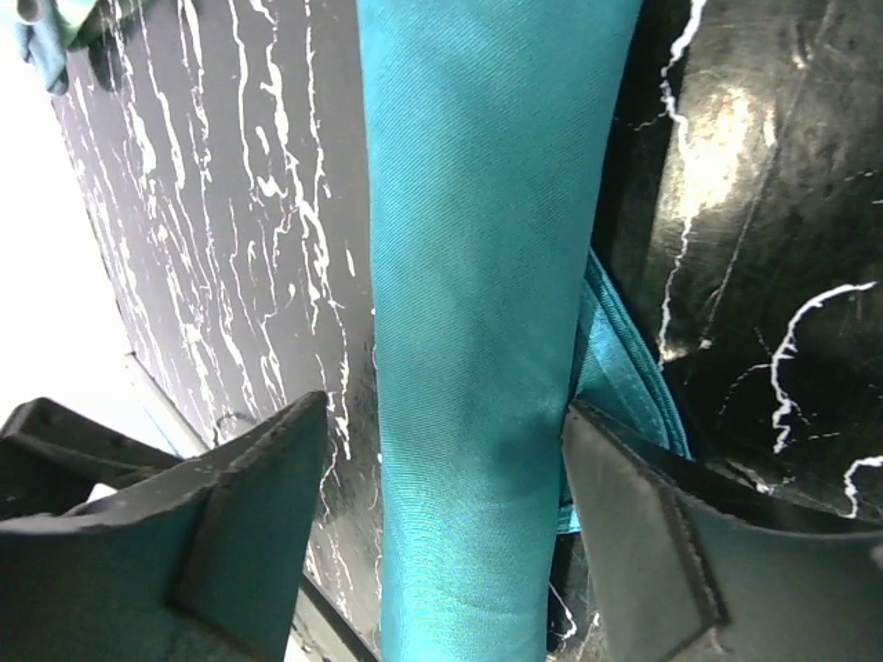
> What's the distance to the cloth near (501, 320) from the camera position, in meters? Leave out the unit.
0.119
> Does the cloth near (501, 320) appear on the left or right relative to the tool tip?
right
